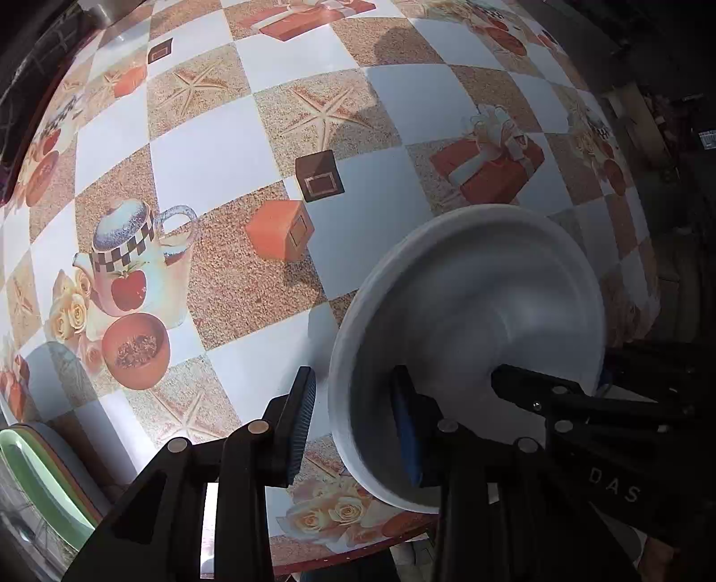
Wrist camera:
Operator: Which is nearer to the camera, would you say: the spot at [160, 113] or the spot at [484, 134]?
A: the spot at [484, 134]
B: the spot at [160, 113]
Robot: B
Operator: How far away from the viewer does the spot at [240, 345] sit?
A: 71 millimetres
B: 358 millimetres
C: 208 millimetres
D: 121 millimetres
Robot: D
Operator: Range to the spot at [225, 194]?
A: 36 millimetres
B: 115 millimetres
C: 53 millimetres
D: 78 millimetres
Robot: B
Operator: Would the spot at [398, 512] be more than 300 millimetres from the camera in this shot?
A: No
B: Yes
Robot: A
